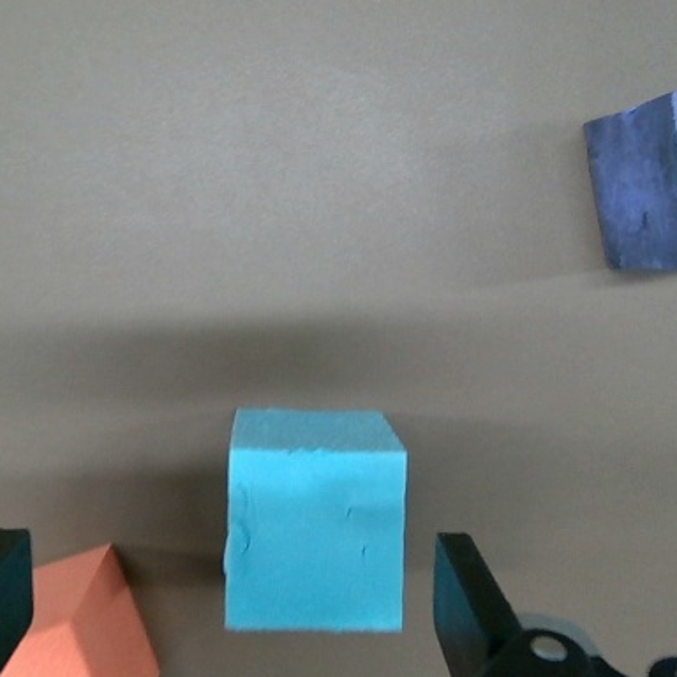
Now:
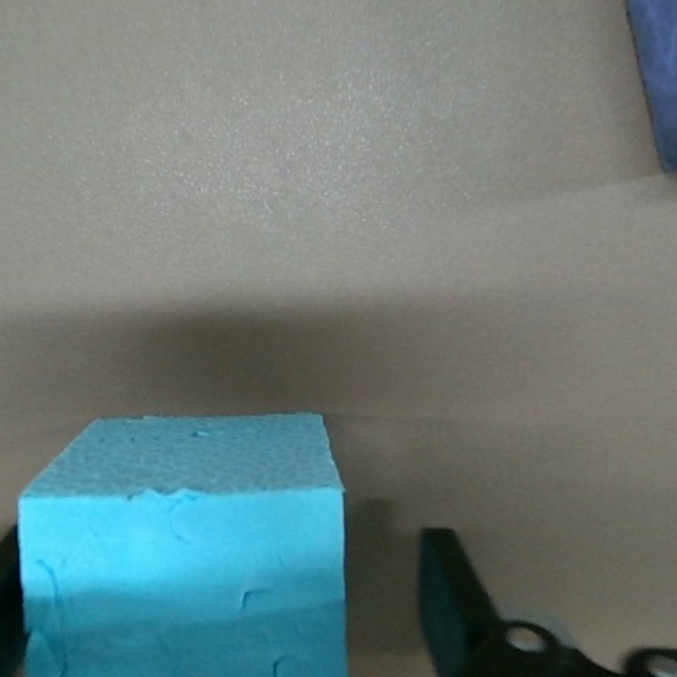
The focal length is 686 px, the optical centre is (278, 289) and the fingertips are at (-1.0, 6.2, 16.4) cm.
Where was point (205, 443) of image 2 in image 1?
[316, 426]
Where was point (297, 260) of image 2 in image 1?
[368, 312]
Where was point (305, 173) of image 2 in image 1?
[375, 257]
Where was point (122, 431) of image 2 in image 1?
[261, 416]
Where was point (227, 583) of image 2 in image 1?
[340, 503]
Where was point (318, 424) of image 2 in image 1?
[380, 417]
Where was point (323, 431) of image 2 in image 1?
[385, 421]
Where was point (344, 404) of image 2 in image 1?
[393, 405]
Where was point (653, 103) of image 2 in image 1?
[603, 225]
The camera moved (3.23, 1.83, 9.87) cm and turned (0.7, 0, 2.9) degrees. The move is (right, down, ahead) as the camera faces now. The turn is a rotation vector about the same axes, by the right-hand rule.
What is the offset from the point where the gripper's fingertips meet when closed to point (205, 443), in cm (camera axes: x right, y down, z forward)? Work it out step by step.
Match in image 1: (316, 426)
Lens distortion: small
Without the rotation = (316, 426) rotated by (-0.7, 0, -2.9) degrees = (323, 433)
Shift in x = 323 - 205 = 118 px
Pixels from centre = 323 - 278 = 45 px
Depth = (focal length * move right - pixels from centre * move ahead) / shift = (686 * 3.23 - 45 * 9.87) / 118 = (2215.78 - 444.15) / 118 = 1771.63 / 118 = 15.0 cm
Right of the camera = (x - centre x) * depth / focal length = (205 - 278) * 15.0 / 686 = -1.6 cm
Down from the camera = (y - centre y) * depth / focal length = (443 - 289) * 15.0 / 686 = 3.4 cm
From the fingertips = (right, down, depth) - fingertips = (-1.6, 3.4, 15.0) - (-1.0, 6.2, 16.4) = (-0.6, -2.8, -1.4) cm
Would the fingertips close on that exact spot? no
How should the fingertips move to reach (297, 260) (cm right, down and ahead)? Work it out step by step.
Match in image 1: (368, 312)
Lens distortion: small
Without the rotation = (368, 312) rotated by (-0.7, 0, -2.9) degrees = (369, 316)
Shift in x = 369 - 297 = 72 px
Pixels from centre = 369 - 278 = 91 px
Depth = (focal length * move right - pixels from centre * move ahead) / shift = (686 * 3.23 - 91 * 9.87) / 72 = (2215.78 - 898.17) / 72 = 1317.61 / 72 = 18.3 cm
Right of the camera = (x - centre x) * depth / focal length = (297 - 278) * 18.3 / 686 = 0.5 cm
Down from the camera = (y - centre y) * depth / focal length = (260 - 289) * 18.3 / 686 = -0.8 cm
From the fingertips = (right, down, depth) - fingertips = (0.5, -0.8, 18.3) - (-1.0, 6.2, 16.4) = (1.5, -7.0, 1.9) cm
Would the fingertips close on that exact spot? no
